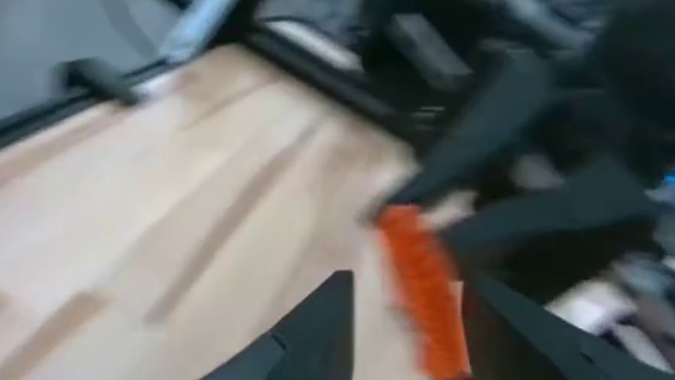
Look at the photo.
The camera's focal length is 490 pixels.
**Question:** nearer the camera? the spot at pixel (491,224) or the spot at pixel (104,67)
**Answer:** the spot at pixel (491,224)

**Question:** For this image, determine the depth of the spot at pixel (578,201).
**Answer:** roughly 0.14m

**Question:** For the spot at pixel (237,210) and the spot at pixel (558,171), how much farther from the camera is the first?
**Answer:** roughly 0.20m

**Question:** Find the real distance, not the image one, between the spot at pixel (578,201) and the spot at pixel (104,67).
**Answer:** roughly 0.38m

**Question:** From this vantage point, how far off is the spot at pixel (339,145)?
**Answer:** roughly 0.51m

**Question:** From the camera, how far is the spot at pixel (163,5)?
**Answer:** roughly 0.57m

